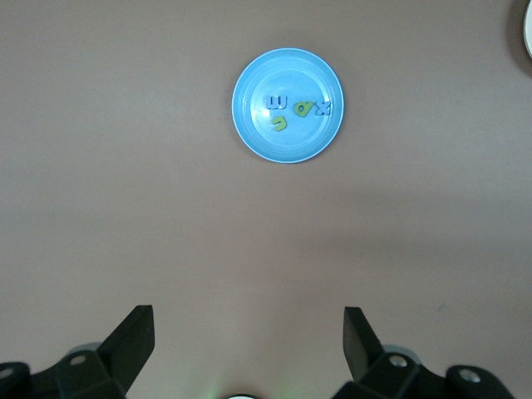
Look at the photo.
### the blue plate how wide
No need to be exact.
approx. 0.20 m

